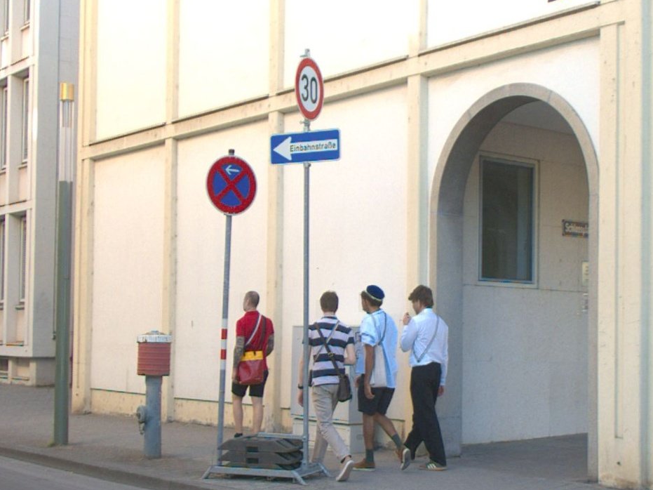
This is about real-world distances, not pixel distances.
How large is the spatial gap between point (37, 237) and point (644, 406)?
61.5 feet

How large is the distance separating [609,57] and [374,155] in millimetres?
3638

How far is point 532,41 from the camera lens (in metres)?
11.4

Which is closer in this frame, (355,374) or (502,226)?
(355,374)

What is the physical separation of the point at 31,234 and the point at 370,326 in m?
16.9

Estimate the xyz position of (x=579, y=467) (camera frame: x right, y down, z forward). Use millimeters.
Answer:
(2596, 2174, 11487)

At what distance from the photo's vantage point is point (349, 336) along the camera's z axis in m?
11.3

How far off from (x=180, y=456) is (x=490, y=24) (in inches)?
226

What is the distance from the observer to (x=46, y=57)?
26621 mm

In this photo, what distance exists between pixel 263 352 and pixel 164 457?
1651mm

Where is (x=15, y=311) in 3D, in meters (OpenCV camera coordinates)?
(-7.50, 1.52, 27.45)

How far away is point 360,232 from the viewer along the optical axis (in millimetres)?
13742

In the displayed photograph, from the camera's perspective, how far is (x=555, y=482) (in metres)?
10.5

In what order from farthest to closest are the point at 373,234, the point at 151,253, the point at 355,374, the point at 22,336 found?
the point at 22,336 → the point at 151,253 → the point at 373,234 → the point at 355,374

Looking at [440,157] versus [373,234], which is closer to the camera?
[440,157]

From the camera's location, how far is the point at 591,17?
35.7ft

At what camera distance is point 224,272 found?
16.1 metres

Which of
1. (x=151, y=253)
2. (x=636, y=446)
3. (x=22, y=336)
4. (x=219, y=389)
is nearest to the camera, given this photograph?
(x=636, y=446)

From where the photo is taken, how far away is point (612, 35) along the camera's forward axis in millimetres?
10657

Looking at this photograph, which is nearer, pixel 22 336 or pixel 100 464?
pixel 100 464

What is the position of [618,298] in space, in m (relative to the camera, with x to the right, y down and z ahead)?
(2.72, 0.48, 10.45)

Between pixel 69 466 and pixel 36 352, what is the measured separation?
13.3 meters

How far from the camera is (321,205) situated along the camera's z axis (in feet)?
47.2
